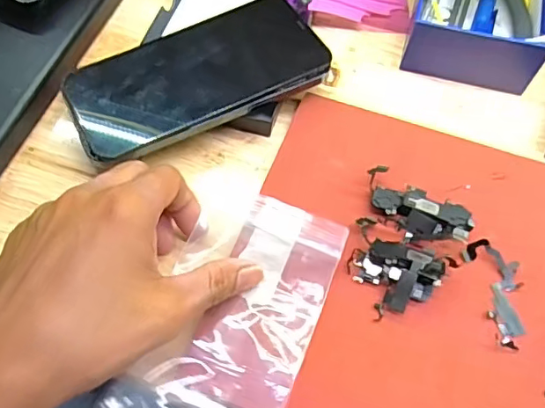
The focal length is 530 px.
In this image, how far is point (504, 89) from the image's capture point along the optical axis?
1.156 feet

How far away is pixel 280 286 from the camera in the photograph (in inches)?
11.08

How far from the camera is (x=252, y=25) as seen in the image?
1.104 ft

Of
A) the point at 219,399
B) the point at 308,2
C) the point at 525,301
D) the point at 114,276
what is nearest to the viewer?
the point at 114,276

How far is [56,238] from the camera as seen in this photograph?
8.64 inches

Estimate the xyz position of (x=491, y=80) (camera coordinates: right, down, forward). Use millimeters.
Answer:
(140, -80, 350)

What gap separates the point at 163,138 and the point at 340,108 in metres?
0.118

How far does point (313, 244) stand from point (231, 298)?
53 mm

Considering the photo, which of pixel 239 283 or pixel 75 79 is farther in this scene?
pixel 75 79

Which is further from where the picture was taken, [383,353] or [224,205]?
[224,205]

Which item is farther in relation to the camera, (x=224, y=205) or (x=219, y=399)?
(x=224, y=205)

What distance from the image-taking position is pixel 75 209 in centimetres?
22.4

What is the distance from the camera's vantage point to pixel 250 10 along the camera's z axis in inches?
13.58

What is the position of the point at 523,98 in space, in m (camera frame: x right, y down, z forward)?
(0.161, -0.068, 0.352)

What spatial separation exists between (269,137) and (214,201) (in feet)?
0.196

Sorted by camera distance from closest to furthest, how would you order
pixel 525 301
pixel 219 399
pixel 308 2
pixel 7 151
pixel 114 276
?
pixel 114 276
pixel 219 399
pixel 525 301
pixel 7 151
pixel 308 2

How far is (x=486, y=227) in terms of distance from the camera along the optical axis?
0.300 meters

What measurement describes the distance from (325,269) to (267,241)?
0.114 ft

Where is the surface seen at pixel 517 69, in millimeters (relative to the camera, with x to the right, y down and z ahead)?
(152, -84, 340)

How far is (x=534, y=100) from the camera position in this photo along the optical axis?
35.0 centimetres

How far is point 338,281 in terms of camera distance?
28.4 cm

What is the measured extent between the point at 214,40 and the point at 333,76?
0.084 m

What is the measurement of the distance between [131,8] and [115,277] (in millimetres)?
251
